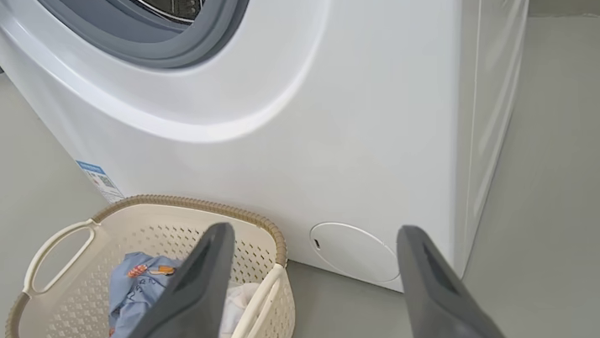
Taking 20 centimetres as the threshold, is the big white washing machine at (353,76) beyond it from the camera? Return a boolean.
true
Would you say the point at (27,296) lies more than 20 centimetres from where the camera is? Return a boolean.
true
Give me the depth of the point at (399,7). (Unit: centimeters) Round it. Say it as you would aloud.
twenty-four centimetres
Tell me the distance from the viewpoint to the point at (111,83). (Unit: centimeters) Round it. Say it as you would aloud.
forty-six centimetres
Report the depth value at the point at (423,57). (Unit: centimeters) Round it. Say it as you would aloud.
twenty-five centimetres
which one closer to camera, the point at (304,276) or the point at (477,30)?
the point at (477,30)
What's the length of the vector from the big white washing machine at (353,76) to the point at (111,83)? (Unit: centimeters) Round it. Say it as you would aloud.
thirty centimetres
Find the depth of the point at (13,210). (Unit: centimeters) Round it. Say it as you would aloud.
eighty-one centimetres
